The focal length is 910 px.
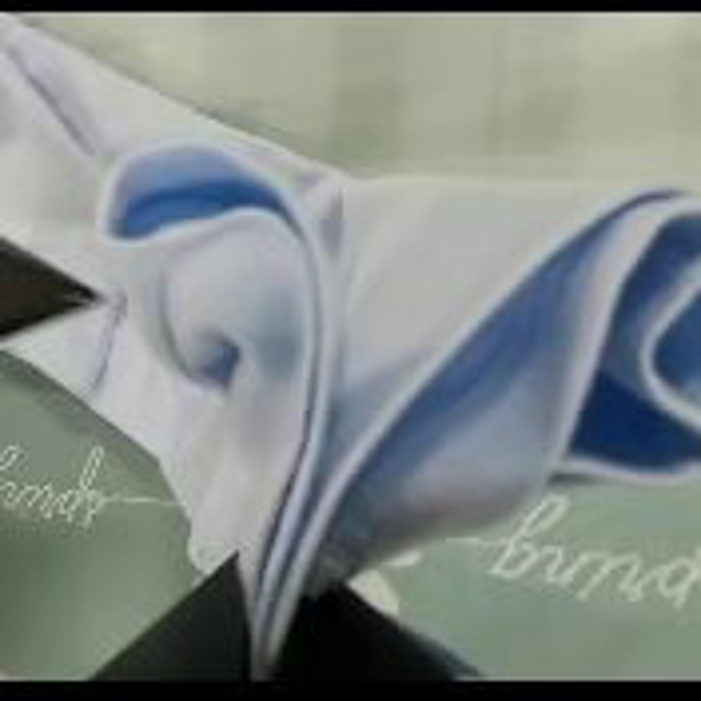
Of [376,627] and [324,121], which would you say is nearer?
[376,627]

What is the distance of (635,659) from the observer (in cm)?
37.2

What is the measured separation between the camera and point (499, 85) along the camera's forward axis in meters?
0.424

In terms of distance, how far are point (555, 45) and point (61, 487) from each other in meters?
0.333

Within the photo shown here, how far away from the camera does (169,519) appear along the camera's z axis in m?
0.460

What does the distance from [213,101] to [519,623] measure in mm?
304

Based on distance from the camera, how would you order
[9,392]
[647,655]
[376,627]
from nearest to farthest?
1. [376,627]
2. [647,655]
3. [9,392]

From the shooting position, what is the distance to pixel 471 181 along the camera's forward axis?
1.394ft

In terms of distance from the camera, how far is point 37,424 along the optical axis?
1.653 ft

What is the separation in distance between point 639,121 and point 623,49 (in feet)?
0.105

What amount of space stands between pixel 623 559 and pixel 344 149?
8.95 inches

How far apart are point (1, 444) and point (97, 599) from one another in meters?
0.114

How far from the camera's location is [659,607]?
37.3 cm

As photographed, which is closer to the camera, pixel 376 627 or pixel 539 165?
pixel 376 627

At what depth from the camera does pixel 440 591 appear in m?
0.404

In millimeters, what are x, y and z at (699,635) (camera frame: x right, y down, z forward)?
(134, 111, 365)

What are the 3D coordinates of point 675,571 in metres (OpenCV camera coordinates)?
(0.128, 0.088, 0.373)

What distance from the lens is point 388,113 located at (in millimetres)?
445

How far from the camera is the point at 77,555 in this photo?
18.97 inches

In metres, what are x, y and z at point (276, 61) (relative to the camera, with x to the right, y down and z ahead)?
(-0.038, -0.148, 0.474)

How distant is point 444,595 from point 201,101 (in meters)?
0.284

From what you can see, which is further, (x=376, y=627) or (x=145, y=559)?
(x=145, y=559)

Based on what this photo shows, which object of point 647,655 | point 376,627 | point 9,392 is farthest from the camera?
point 9,392
